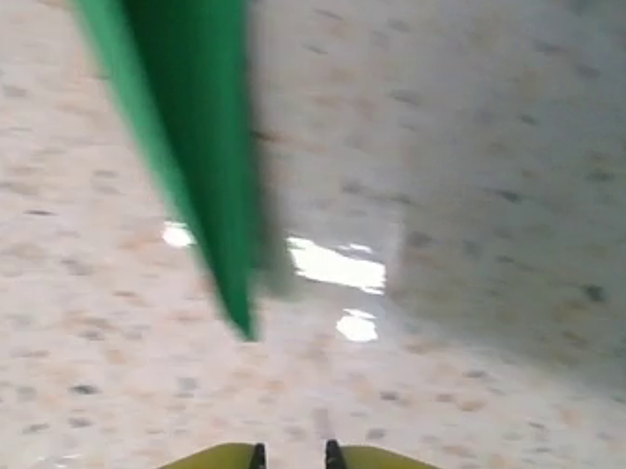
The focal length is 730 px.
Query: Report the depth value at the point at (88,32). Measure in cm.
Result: approximately 12 cm
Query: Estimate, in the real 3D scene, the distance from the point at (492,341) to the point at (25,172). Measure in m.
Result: approximately 0.09 m
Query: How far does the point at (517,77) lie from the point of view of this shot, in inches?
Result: approximately 4 in
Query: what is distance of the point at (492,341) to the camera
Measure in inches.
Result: approximately 4 in
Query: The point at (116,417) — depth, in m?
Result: approximately 0.15 m
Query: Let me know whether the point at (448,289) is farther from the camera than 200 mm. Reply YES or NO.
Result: NO
